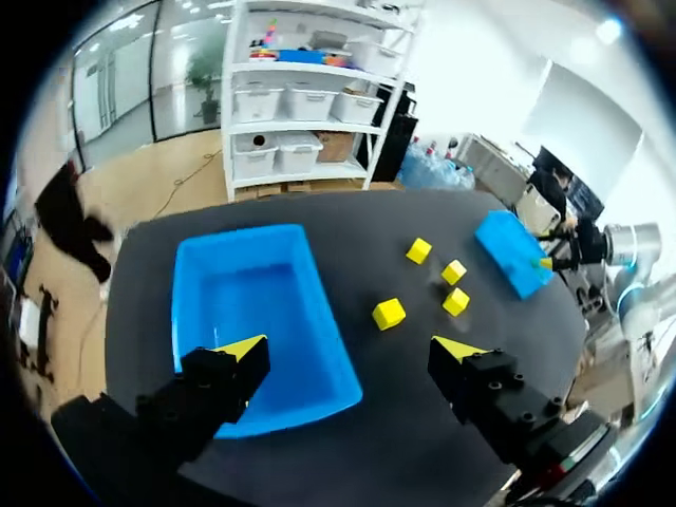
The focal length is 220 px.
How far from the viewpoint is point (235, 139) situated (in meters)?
1.178

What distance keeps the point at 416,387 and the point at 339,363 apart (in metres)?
0.132

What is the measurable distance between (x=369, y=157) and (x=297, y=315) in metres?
1.663

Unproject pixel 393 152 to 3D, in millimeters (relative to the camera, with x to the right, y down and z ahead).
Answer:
(384, -899, 1715)

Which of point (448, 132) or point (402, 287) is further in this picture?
point (448, 132)

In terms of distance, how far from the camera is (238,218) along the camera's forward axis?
362 millimetres

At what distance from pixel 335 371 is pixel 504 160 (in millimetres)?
2865

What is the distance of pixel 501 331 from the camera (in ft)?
1.108

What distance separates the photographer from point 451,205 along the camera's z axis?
58.3 centimetres

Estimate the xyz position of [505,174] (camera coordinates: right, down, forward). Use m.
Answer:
(2.093, -1.115, 2.270)

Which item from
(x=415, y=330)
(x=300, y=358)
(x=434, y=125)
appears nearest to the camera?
(x=300, y=358)

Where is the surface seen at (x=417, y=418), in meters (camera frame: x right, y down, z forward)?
(0.089, 0.206, 0.222)

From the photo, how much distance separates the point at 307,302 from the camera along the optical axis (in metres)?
0.273

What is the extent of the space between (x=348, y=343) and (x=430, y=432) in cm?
17.1

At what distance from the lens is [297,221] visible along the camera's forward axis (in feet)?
1.281

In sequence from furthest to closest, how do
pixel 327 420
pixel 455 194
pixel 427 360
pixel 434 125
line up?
1. pixel 434 125
2. pixel 455 194
3. pixel 427 360
4. pixel 327 420

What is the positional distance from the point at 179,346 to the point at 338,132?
167.5 centimetres

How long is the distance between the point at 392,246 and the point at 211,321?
325 millimetres

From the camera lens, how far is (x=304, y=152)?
137.3cm

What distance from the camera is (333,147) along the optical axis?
156.5cm

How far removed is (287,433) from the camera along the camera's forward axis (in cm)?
18.4

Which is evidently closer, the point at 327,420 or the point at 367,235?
the point at 327,420

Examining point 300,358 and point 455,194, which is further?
point 455,194
